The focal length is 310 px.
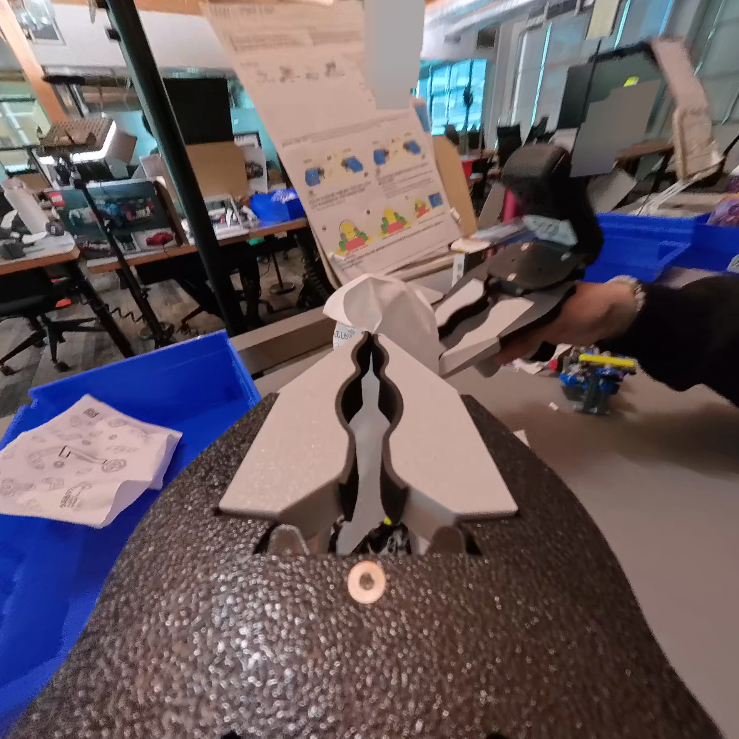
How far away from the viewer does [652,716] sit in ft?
0.13

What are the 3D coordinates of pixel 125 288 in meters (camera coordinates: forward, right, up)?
(3.139, -2.473, 0.816)

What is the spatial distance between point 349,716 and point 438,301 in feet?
2.26

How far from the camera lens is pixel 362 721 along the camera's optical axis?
0.04 metres

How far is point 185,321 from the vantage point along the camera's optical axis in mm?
2283

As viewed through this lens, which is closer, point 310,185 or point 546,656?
point 546,656

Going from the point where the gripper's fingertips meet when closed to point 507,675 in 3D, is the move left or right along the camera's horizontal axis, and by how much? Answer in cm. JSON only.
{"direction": "right", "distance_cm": 1.8}

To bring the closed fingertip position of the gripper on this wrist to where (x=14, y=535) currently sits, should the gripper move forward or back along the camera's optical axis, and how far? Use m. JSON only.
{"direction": "forward", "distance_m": 0.088}

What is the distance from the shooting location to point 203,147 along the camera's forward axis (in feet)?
4.28

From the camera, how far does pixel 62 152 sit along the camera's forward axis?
106.9 centimetres

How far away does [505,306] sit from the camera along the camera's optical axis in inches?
10.01

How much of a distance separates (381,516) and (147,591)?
0.885 feet

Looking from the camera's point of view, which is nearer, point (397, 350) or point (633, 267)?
point (397, 350)

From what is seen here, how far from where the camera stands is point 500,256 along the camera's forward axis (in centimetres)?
28.9

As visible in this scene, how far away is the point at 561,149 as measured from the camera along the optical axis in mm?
200

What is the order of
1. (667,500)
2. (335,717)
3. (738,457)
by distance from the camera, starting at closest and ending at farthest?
(335,717)
(667,500)
(738,457)

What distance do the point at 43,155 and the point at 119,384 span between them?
4.337ft

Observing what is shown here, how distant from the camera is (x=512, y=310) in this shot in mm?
249

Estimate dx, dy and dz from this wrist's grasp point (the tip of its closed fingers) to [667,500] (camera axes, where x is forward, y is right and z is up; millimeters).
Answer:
(131, 273, -135)

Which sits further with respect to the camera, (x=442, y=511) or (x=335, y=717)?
(x=442, y=511)

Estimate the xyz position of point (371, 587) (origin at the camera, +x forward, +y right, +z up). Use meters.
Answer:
(0.053, 0.000, -0.037)

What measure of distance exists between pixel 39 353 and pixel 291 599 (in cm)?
324.2

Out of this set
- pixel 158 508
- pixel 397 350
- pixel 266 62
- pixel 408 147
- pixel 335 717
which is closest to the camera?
pixel 335 717

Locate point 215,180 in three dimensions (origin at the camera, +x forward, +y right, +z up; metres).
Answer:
(1.423, -0.705, 0.866)

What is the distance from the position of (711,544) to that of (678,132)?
4.328 ft

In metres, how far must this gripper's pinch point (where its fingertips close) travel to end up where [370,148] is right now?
0.51

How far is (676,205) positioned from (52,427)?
2.01 m
